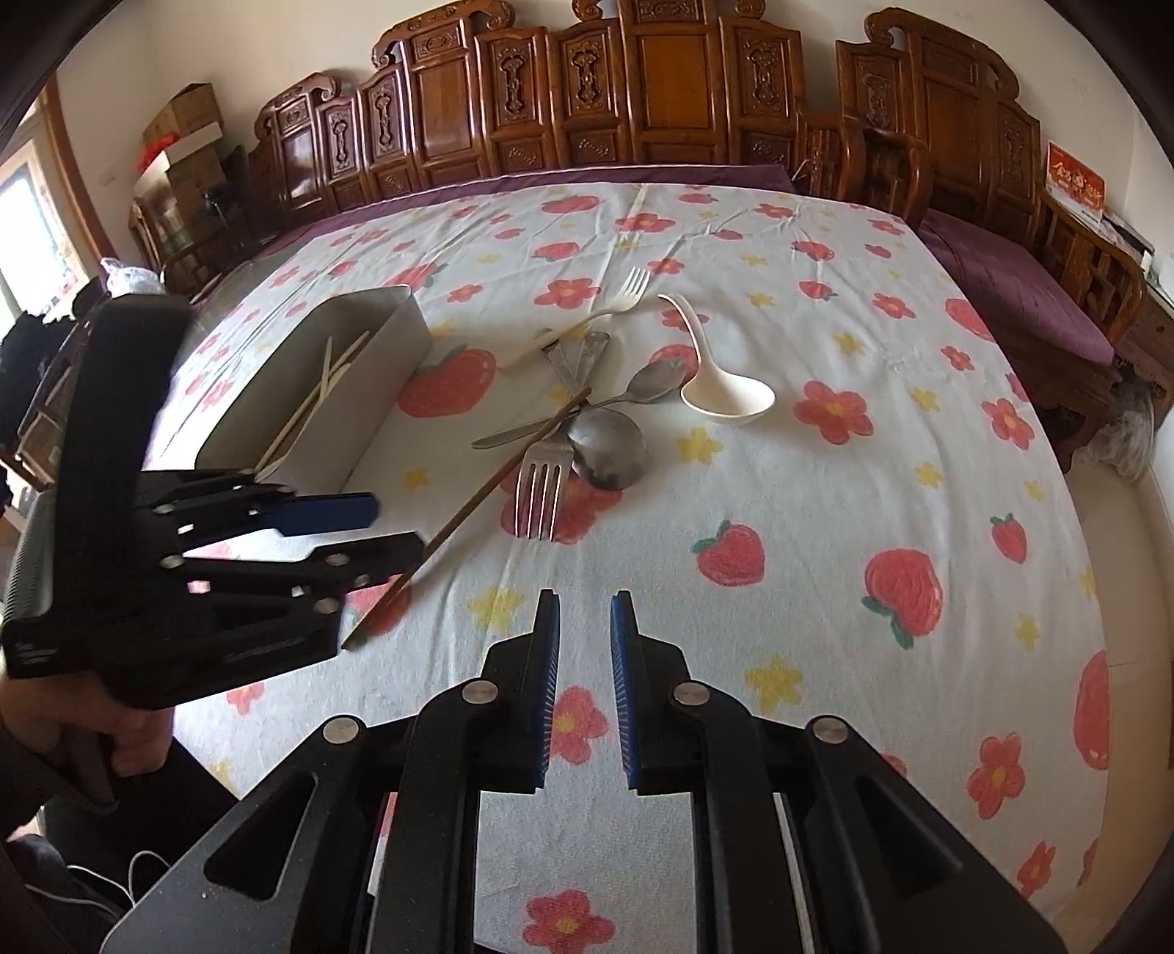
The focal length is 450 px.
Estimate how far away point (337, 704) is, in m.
0.188
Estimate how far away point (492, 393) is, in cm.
30.4
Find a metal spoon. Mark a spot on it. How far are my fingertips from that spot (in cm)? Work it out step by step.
Where the fingertips would meet: pixel (588, 619), depth ~ 12.9 cm
Metal spoon: pixel (609, 445), depth ~ 24.6 cm
Forward = object depth - fingertip depth = 24.6 - 12.9 = 11.7 cm
Right of the fingertips ~ 1.2 cm
Down from the fingertips ~ -6.3 cm
Distance = sqrt(forward**2 + right**2 + down**2) = sqrt(11.7**2 + 1.2**2 + (-6.3)**2) = 13.3 cm
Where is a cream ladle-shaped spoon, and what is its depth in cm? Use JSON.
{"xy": [723, 395], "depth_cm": 27.0}
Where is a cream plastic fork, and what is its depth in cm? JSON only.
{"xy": [637, 279], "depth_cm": 37.0}
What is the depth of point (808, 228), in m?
0.425
